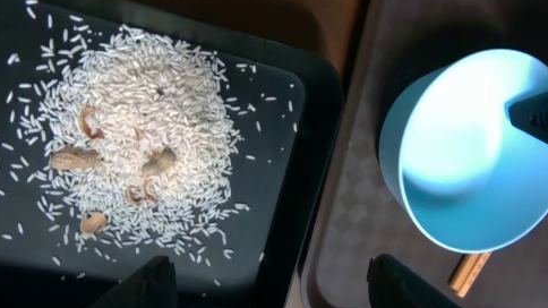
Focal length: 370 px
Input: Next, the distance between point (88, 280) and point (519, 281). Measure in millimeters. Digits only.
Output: 320
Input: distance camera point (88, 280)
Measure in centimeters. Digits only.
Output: 23.1
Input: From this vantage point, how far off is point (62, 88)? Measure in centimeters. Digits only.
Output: 20.5
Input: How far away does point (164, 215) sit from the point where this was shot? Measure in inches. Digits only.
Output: 9.1
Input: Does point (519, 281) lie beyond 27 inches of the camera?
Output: no
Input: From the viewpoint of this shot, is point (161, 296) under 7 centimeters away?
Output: no
